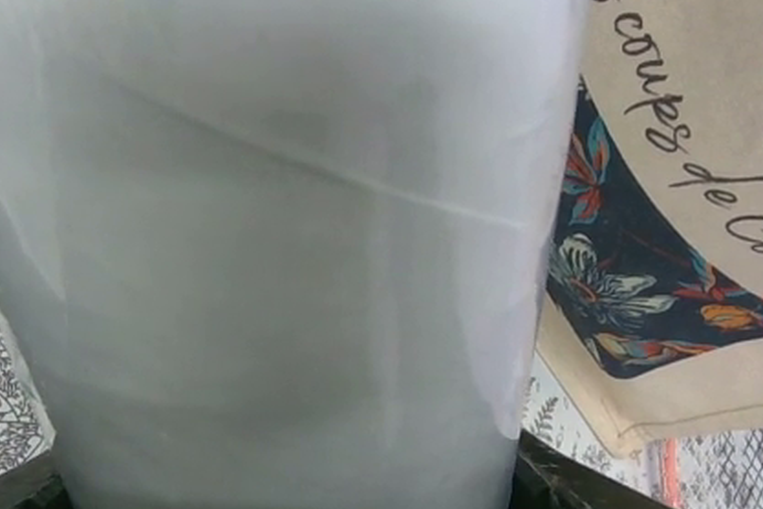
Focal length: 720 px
How far are you from the beige tote bag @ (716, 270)? Measure from the fingertips.
[A] 99 mm [B] 207 mm [C] 432 mm
Answer:
B
